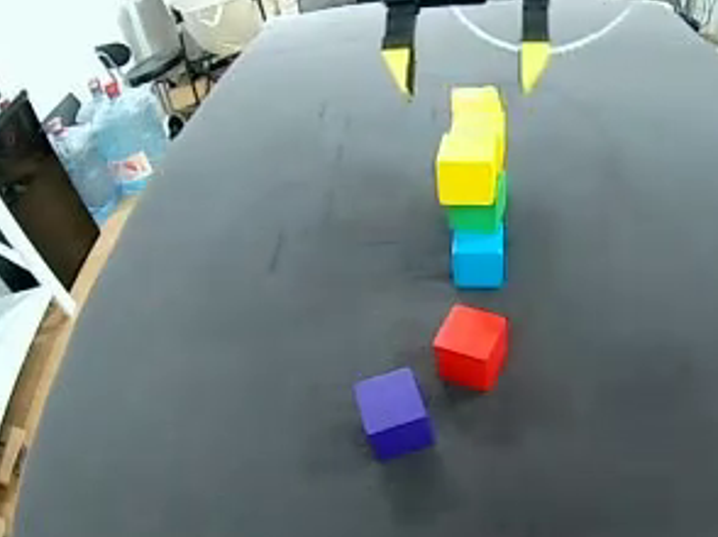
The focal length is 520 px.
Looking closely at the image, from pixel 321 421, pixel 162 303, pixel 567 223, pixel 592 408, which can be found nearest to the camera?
pixel 592 408

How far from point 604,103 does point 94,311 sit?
0.510 meters

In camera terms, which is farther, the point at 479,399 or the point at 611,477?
the point at 479,399

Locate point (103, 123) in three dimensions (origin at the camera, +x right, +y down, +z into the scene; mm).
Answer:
(-1072, -636, 1884)

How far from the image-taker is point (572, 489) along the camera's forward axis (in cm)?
21.5

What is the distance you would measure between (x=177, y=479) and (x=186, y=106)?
258.1cm

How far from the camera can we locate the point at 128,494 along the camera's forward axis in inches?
10.72

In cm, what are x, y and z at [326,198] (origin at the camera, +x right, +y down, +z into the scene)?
(-2.8, -5.7, 42.1)

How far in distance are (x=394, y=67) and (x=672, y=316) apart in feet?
0.869

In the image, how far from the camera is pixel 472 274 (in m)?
0.312

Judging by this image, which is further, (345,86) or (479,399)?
(345,86)

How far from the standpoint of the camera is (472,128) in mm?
292

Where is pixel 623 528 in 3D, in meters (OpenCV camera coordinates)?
(0.121, 0.120, 0.194)

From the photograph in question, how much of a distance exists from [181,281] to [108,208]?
1.953m

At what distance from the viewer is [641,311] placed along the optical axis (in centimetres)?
28.1

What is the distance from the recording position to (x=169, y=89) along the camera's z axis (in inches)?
95.10

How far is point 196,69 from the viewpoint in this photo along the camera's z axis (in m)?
2.215

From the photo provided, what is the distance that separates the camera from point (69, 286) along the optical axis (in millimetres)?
1758

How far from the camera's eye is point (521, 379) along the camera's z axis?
0.873 ft

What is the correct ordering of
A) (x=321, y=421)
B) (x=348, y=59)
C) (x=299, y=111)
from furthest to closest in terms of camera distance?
(x=348, y=59) → (x=299, y=111) → (x=321, y=421)

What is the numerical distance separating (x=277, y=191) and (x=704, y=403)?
36.5 cm

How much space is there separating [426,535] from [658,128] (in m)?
0.422

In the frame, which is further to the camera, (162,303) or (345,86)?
(345,86)
